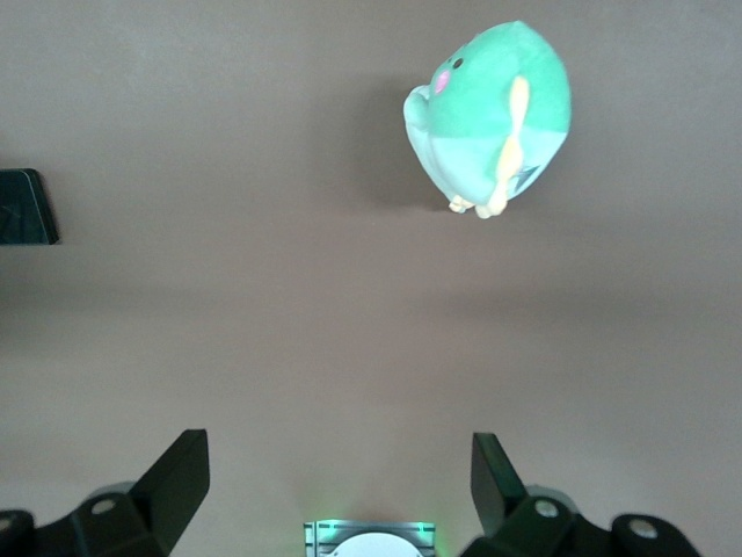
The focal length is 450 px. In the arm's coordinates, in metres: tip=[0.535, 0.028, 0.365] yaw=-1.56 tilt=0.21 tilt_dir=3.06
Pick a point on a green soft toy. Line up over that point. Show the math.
Green soft toy: pixel (488, 124)
Where the gripper would land: (366, 230)
Offset right in the image ≈ 0.088 m
Offset up in the image ≈ 0.112 m
Image right, in the arm's axes = (cos(yaw), sin(yaw)) = (cos(-1.56), sin(-1.56)) = (0.011, -1.000)
Image up, in the arm's axes = (-sin(yaw), cos(yaw)) = (1.000, 0.011)
Move = offset right · image right + offset up · image up = 0.088 · (0.011, -1.000) + 0.112 · (1.000, 0.011) = (0.113, -0.087) m
Target = tip + move = (0.535, 0.028) + (0.113, -0.087) = (0.648, -0.059) m
Length of the move = √(0.113² + (-0.087)²) = 0.143 m
Lined up before the move (within 0.02 m)? 0.143 ≥ 0.02, so no
